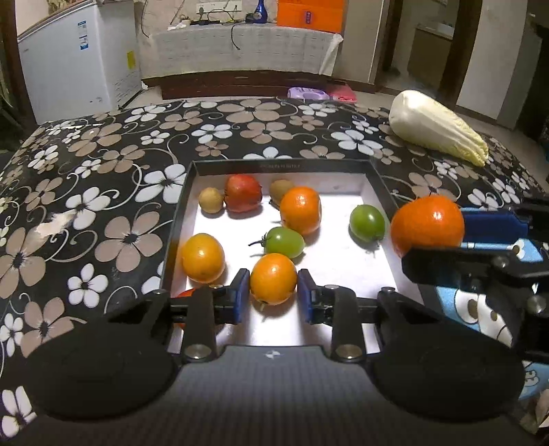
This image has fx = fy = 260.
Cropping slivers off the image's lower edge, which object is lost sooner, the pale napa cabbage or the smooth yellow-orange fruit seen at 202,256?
The smooth yellow-orange fruit.
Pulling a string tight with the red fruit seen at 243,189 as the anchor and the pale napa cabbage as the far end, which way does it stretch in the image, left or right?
Right.
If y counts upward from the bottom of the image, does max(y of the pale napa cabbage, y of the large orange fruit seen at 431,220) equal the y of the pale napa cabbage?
Yes.
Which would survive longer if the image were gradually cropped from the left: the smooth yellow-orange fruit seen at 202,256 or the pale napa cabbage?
The pale napa cabbage.
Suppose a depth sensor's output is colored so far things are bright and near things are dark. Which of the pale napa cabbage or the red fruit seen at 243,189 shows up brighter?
The pale napa cabbage.
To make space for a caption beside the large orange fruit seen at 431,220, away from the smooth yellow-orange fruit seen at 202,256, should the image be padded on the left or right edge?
Right.
